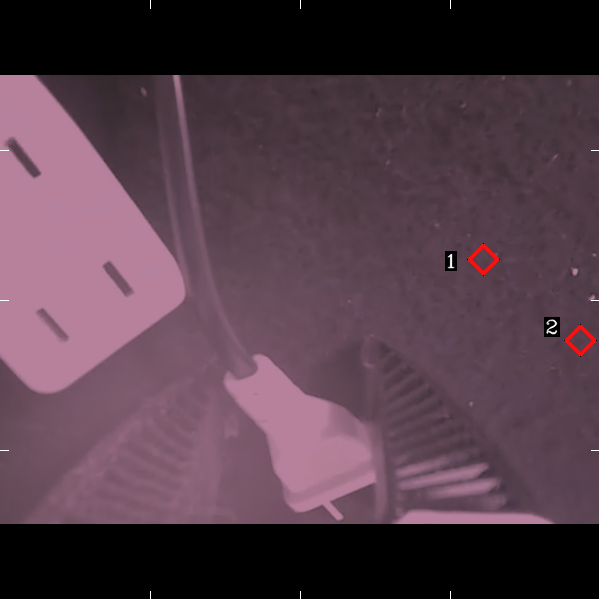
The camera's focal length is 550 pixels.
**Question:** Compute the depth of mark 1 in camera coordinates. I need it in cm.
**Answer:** Its depth is about 13.1 cm.

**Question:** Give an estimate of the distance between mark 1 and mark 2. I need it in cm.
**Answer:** Approximately 4.0 cm.

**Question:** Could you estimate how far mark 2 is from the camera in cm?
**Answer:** It's about 14.7 cm away.

